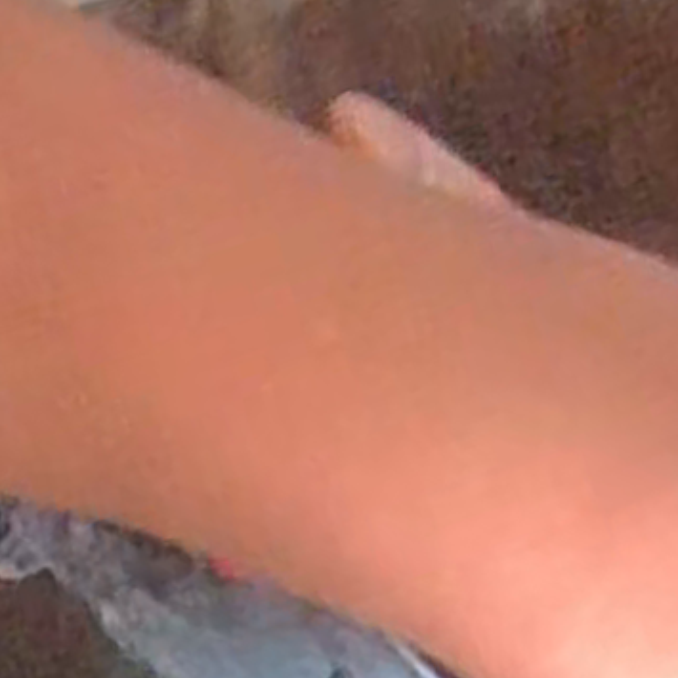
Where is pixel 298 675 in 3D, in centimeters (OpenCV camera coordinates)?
(-0.8, 6.5, 28.1)

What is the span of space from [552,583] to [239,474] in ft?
0.117

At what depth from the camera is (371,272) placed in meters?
0.168

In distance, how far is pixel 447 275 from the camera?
17.0 cm

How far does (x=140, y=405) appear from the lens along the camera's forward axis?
0.536ft

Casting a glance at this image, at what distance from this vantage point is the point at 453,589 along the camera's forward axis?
158 mm

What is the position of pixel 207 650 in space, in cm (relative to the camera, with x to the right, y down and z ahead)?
(-2.6, 6.1, 28.5)

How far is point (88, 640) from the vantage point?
1.483 ft

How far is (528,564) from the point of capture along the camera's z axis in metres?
0.155

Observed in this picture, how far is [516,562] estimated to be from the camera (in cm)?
15.5

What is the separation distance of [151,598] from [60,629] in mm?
178

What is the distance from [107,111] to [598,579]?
7.9cm

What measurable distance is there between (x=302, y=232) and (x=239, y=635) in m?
0.134

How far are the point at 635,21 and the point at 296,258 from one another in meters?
0.417

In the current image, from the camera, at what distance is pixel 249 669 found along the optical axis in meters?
0.284

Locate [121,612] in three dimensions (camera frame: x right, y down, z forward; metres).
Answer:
(-0.044, 0.055, 0.287)

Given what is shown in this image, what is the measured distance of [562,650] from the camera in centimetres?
15.8

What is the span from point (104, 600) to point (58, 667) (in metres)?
0.174
